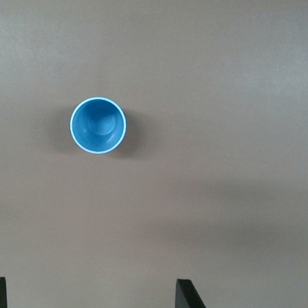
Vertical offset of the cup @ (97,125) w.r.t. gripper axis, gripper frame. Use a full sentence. Measured in the wrist cam image, the cup @ (97,125)'s vertical distance from the end effector's aim line is 0.11 m up.
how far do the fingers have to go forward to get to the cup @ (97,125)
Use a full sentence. Only counting the approach direction, the cup @ (97,125) is forward of the fingertip plane by 0.35 m.
